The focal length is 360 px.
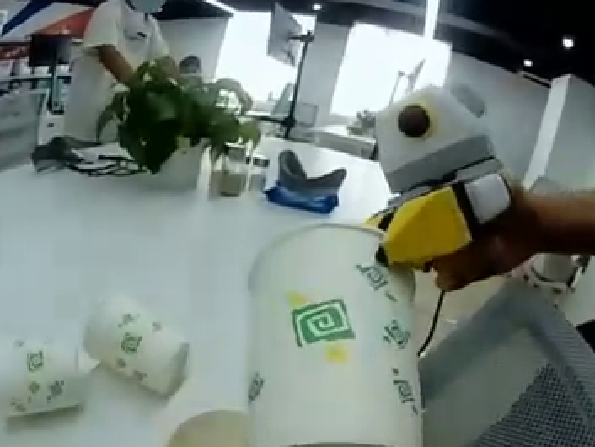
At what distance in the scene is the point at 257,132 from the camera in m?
0.875

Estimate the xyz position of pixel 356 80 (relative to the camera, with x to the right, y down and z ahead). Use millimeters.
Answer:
(874, -2312, 5315)

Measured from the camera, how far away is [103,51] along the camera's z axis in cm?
120.8

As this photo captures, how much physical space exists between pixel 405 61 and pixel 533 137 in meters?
2.331

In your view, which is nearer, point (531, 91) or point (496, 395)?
point (496, 395)

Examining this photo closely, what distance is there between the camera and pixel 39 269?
42.1 cm

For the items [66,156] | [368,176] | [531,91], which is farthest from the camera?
[531,91]

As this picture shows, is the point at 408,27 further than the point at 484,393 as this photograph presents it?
Yes

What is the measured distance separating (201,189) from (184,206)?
14.1 centimetres

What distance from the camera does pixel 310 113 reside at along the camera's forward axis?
15.984 feet

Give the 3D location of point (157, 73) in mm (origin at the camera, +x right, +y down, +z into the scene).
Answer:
(-345, -381, 780)

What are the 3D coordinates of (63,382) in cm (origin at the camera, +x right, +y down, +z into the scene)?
(-18.9, 11.2, 21.6)

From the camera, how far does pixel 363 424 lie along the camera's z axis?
0.078 m

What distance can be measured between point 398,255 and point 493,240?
0.137 m

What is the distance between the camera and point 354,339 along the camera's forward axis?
0.332ft

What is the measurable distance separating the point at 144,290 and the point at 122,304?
145 mm

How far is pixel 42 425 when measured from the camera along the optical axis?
8.15 inches

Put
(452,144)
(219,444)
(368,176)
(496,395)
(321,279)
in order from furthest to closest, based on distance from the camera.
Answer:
(368,176) → (496,395) → (452,144) → (219,444) → (321,279)

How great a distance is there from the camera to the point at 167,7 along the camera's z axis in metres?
5.418

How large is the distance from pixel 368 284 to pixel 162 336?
0.728 feet

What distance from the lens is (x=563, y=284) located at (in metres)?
2.475

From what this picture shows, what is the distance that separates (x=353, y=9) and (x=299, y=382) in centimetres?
600.5

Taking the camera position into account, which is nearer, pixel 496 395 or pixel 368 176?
pixel 496 395
